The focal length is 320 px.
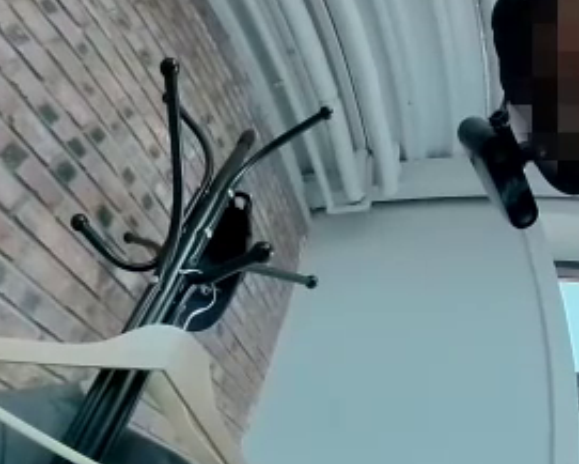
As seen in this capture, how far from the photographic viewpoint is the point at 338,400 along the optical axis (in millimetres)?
1124

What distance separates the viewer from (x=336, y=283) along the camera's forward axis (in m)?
1.55

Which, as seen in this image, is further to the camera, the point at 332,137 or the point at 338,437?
the point at 332,137

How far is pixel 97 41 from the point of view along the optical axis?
0.63 meters

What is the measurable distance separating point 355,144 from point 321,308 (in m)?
0.92

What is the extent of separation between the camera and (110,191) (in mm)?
616

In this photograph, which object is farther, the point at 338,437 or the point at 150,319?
the point at 338,437

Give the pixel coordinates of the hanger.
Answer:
(71, 353)

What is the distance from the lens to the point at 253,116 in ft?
4.42

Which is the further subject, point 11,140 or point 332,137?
point 332,137

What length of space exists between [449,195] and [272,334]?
1168 millimetres

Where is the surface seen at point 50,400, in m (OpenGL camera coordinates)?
(-0.290, -0.201, -0.285)

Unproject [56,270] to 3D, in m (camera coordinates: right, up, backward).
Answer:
(-0.402, -0.048, -0.468)

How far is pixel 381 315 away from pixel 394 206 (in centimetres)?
71.0

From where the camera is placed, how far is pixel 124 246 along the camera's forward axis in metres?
0.63

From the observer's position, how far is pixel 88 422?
0.708ft

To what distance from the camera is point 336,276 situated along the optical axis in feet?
5.17

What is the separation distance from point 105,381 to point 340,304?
128.6cm
